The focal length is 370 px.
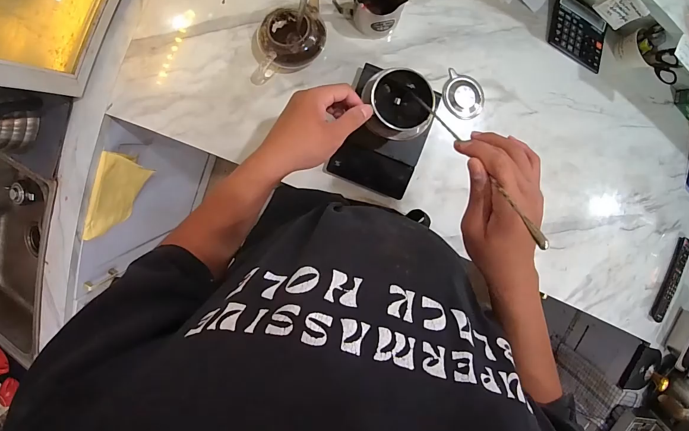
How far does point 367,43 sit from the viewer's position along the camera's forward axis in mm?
555

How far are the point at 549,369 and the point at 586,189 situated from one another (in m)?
0.428

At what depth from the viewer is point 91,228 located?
2.075 ft

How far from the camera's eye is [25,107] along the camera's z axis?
0.498 m

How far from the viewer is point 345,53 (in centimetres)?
55.3

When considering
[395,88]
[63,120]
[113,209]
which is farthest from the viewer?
[113,209]

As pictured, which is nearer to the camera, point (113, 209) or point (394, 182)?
point (394, 182)

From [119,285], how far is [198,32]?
462 mm

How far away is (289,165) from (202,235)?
4.62 inches

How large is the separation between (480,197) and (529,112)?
0.391 metres

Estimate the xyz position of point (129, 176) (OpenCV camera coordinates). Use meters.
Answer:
(-0.458, -0.084, 0.684)

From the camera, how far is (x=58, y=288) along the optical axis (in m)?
0.609

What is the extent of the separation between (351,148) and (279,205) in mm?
150

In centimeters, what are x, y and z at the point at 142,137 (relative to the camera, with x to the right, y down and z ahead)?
(-45.4, -17.9, 72.8)

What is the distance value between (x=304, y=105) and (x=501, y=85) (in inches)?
15.17

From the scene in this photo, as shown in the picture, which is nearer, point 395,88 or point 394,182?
point 395,88

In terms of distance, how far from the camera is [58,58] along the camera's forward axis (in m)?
0.431

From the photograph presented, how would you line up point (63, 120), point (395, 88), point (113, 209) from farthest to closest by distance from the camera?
point (113, 209) > point (63, 120) > point (395, 88)

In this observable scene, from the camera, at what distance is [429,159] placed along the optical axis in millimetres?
582

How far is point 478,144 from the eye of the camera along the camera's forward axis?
29.2 centimetres

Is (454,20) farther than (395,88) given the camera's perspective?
Yes

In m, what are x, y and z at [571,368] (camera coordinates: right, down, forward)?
(0.696, 0.446, 0.871)

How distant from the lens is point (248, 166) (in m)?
0.372
